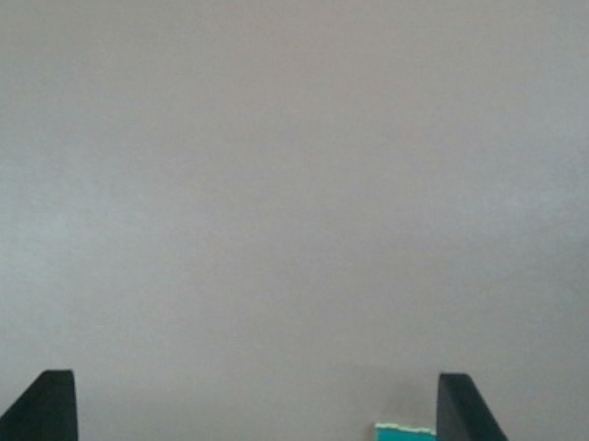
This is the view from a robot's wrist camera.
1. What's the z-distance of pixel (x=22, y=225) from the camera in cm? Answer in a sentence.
In this image, the depth of pixel (x=22, y=225) is roughly 49.5cm.
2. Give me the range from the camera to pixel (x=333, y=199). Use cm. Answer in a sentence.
Pixel (x=333, y=199) lies at roughly 47.2cm from the camera.
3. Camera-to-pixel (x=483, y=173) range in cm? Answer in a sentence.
The depth of pixel (x=483, y=173) is 46.2cm.
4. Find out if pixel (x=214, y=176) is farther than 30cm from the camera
yes
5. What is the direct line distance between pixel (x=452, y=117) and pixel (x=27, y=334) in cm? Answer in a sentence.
The actual distance between pixel (x=452, y=117) and pixel (x=27, y=334) is close to 37.0cm.
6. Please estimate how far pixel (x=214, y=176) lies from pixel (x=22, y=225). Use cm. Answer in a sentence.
As the crow flies, pixel (x=214, y=176) to pixel (x=22, y=225) is 16.1cm.
